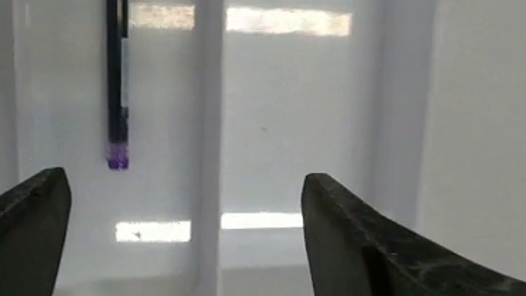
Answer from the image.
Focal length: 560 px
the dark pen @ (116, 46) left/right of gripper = left
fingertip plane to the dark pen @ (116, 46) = 95 mm
